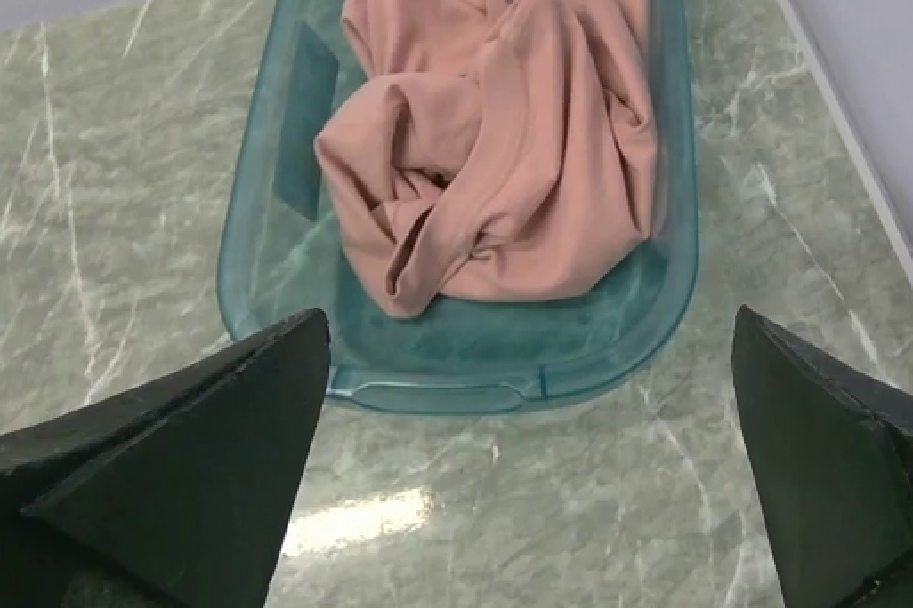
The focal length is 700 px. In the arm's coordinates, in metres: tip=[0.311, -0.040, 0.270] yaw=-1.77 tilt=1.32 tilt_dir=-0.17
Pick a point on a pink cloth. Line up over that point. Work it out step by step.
Pink cloth: pixel (488, 164)
Spot straight below the gripper: (599, 477)
Offset right in the image ≈ -0.055 m
Offset up in the image ≈ 0.163 m
Image right, in the arm's axes = (cos(yaw), sin(yaw)) = (cos(-1.77), sin(-1.77)) = (-0.198, -0.980)
Image up, in the arm's axes = (-sin(yaw), cos(yaw)) = (0.980, -0.198)
Move = offset right · image right + offset up · image up = -0.055 · (-0.198, -0.980) + 0.163 · (0.980, -0.198) = (0.171, 0.022) m
Goal = tip + move = (0.311, -0.040) + (0.171, 0.022) = (0.482, -0.018) m
Distance to move = √(0.171² + 0.022²) = 0.172 m
Lined up already (within 0.02 m)? 0.172 ≥ 0.02, so no
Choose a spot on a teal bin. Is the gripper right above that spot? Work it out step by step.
Teal bin: pixel (463, 360)
Spot straight below the gripper: (599, 477)
Offset right in the image ≈ -0.079 m
Offset up in the image ≈ 0.068 m
Image right, in the arm's axes = (cos(yaw), sin(yaw)) = (cos(-1.77), sin(-1.77)) = (-0.198, -0.980)
Image up, in the arm's axes = (-sin(yaw), cos(yaw)) = (0.980, -0.198)
Move = offset right · image right + offset up · image up = -0.079 · (-0.198, -0.980) + 0.068 · (0.980, -0.198) = (0.082, 0.064) m
Goal = tip + move = (0.311, -0.040) + (0.082, 0.064) = (0.393, 0.024) m
Distance to move = √(0.082² + 0.064²) = 0.104 m
Lined up (within 0.02 m)? 0.104 ≥ 0.02, so no
